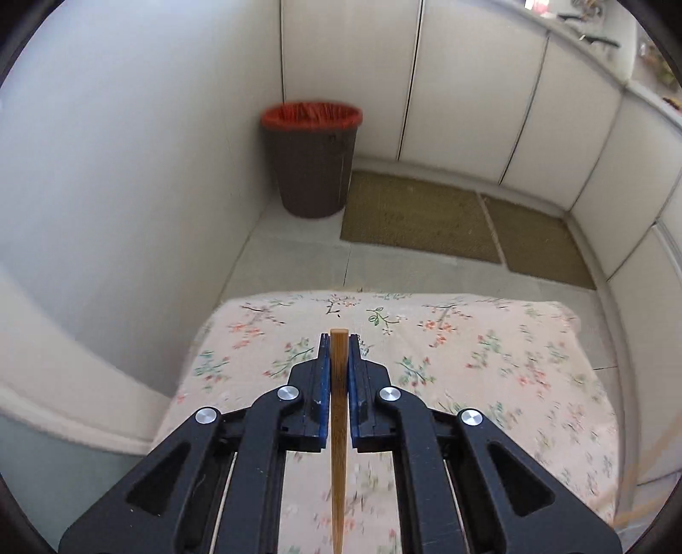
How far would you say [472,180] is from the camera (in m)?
0.864

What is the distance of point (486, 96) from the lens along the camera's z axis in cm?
57.4

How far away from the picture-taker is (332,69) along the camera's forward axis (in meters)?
0.610

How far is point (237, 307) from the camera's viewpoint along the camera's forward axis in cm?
28.2

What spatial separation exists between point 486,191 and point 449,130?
1.041ft

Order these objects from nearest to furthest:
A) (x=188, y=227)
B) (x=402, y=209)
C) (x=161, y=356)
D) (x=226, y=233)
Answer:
(x=161, y=356) < (x=188, y=227) < (x=226, y=233) < (x=402, y=209)

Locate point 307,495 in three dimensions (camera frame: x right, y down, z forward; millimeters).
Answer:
(-30, 191, 173)

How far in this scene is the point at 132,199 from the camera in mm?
271

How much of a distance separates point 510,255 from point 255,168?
0.818 meters

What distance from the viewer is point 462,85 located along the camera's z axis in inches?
22.56

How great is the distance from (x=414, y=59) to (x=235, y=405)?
0.885 m

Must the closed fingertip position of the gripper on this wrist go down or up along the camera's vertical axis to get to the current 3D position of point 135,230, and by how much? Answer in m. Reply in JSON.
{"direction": "up", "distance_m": 0.106}

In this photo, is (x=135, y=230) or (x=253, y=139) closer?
(x=135, y=230)

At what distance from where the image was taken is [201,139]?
1.296 ft

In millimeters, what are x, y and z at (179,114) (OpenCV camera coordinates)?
(-269, -272, 309)

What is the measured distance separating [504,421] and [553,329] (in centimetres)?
14.8

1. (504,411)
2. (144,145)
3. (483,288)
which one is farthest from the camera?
(483,288)

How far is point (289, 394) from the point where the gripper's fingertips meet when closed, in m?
0.054

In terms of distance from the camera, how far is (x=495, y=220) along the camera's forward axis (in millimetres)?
818

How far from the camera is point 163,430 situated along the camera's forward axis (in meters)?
0.190

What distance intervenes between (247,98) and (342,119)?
0.925 feet

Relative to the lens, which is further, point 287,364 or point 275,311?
point 275,311

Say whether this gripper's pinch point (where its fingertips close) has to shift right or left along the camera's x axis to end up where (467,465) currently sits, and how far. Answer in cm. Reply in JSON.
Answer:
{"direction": "right", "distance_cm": 3.5}

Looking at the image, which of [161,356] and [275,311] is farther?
[161,356]

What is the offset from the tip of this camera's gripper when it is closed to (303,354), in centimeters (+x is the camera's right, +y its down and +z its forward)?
(-3.8, 4.1, 12.3)

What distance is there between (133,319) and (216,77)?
1.537 ft

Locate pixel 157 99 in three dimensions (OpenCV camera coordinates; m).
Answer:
(-0.274, -0.267, 0.246)
